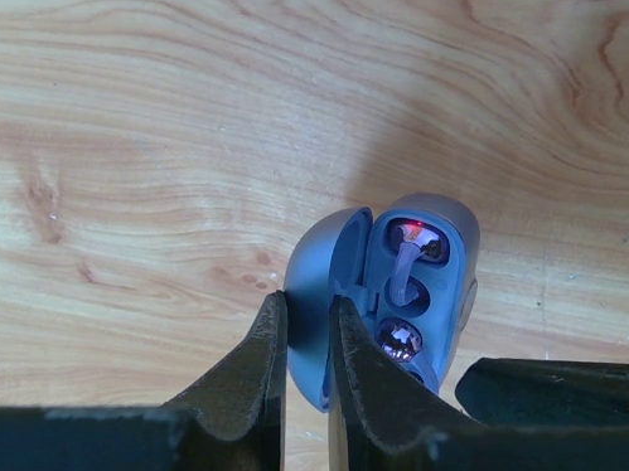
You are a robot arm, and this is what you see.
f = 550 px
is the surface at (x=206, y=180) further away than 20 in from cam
No
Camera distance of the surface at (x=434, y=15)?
Approximately 161 mm
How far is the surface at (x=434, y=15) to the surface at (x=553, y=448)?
Approximately 151 mm
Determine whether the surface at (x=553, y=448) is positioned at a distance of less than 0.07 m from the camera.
Yes
